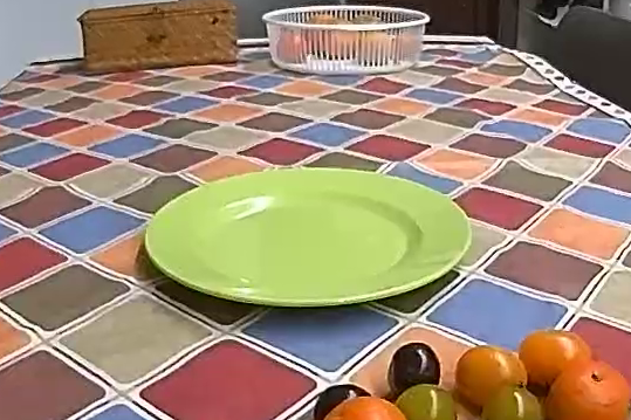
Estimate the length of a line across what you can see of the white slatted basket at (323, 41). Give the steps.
Physical span: about 23.9 cm
Edge pixels: (268, 39), (423, 39)
Span in pixels = 423 - 268 = 155 px
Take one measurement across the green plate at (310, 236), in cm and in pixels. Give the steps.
Physical span: about 22.0 cm
Edge pixels: (144, 237), (470, 237)
Span in pixels = 470 - 144 = 326 px
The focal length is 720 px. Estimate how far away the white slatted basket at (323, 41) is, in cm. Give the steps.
Depth = focal length * physical span / span in pixels = 720 * 23.9 / 155 = 111.0 cm
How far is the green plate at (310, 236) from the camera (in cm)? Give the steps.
Depth = focal length * physical span / span in pixels = 720 * 22.0 / 326 = 48.6 cm
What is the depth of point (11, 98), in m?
1.017
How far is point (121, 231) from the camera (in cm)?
54.7
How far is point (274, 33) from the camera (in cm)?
106.9
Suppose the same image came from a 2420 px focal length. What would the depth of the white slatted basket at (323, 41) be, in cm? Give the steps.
Depth = focal length * physical span / span in pixels = 2420 * 23.9 / 155 = 373.1 cm
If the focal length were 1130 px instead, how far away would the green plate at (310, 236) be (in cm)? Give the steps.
Depth = focal length * physical span / span in pixels = 1130 * 22.0 / 326 = 76.3 cm
